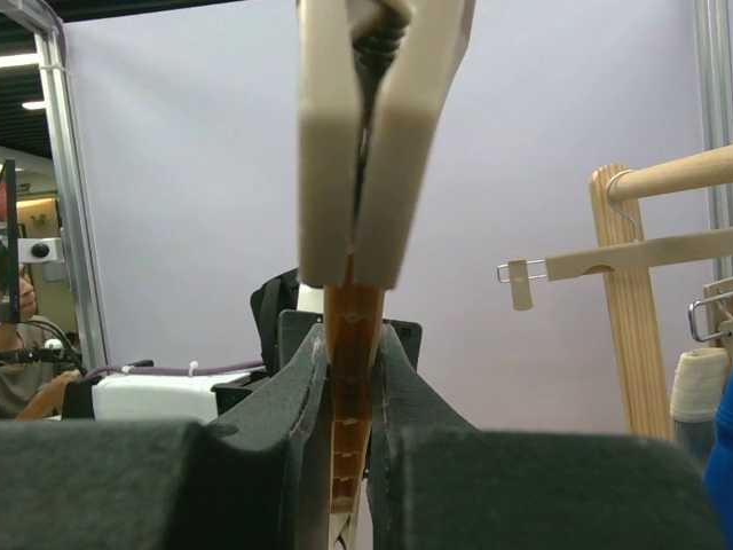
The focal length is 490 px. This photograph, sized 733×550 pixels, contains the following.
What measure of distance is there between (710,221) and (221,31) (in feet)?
2.710

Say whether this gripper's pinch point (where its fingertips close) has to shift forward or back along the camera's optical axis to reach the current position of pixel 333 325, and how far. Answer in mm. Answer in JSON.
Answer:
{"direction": "back", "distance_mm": 51}

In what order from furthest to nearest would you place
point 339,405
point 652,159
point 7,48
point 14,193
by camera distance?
point 7,48 > point 652,159 > point 14,193 > point 339,405

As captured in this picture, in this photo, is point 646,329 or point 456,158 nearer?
point 646,329

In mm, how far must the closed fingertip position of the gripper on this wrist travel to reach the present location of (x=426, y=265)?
641

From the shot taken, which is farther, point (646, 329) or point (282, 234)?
point (282, 234)

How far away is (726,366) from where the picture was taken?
225 millimetres

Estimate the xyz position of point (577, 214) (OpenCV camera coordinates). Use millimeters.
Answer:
(334, -95, 766)

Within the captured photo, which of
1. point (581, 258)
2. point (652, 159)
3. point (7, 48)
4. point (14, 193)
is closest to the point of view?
point (581, 258)

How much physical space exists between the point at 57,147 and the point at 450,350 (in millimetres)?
696

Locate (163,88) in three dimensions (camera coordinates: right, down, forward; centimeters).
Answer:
(-31.9, -29.2, 77.4)

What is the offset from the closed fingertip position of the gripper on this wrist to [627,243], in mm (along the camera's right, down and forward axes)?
(288, -53, 380)

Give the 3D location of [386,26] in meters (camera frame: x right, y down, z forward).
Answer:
(0.003, -0.039, 0.077)

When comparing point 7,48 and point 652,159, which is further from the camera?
point 7,48

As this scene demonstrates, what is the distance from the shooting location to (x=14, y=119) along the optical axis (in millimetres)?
4281

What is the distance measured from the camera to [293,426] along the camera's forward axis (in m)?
0.075

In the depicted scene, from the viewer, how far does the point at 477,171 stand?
767 millimetres

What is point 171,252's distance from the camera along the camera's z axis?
2.596ft

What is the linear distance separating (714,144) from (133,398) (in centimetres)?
86.2

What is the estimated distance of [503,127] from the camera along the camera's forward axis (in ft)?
2.495

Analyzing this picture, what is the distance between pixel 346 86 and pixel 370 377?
2.47 inches

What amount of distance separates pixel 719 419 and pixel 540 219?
61.1 centimetres

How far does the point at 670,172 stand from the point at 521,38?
433 mm

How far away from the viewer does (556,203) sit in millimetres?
766

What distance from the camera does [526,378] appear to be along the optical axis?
78.9 cm

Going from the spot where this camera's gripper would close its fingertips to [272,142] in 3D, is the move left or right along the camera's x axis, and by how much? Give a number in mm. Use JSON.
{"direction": "left", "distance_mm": 145}

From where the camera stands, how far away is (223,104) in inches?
30.35
